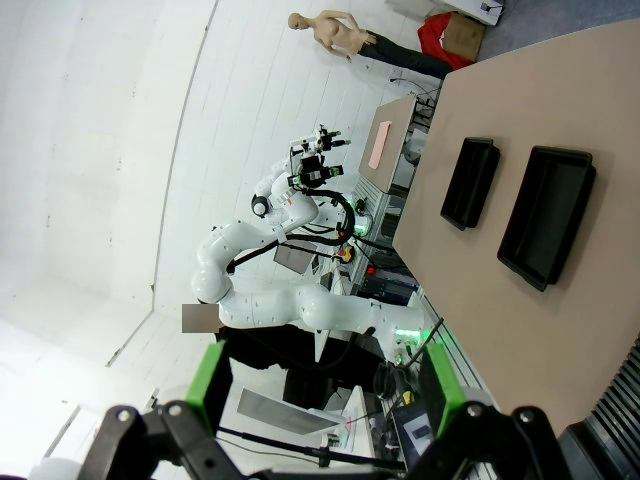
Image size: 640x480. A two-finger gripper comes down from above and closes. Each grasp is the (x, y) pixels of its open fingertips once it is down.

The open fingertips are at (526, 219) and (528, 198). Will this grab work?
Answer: No

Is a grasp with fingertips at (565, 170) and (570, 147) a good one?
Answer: Yes

